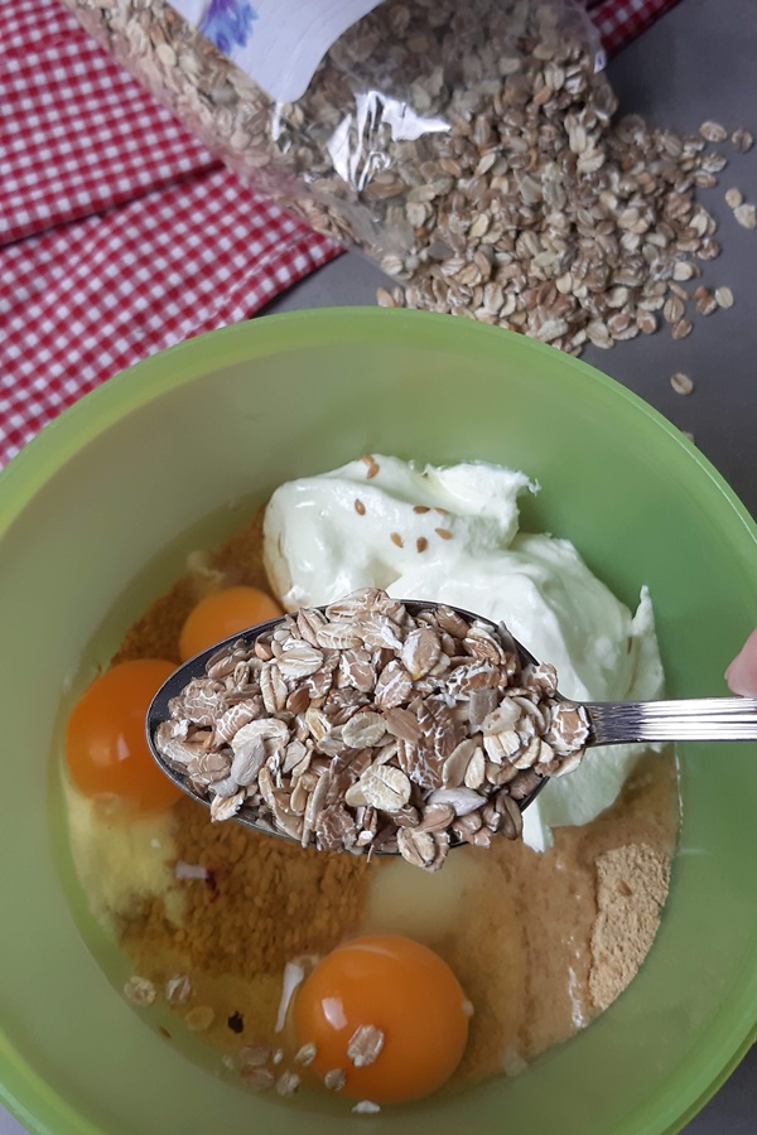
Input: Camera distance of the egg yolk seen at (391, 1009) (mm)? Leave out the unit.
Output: 348
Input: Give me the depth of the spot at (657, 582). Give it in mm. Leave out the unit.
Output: 369
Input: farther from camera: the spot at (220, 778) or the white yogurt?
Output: white yogurt
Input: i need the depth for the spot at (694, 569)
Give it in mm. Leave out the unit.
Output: 355
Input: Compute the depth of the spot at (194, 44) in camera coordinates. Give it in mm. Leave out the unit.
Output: 394
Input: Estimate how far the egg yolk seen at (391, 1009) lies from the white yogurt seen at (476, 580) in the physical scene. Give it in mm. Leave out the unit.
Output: 102
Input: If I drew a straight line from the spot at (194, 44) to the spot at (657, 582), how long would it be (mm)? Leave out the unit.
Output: 183
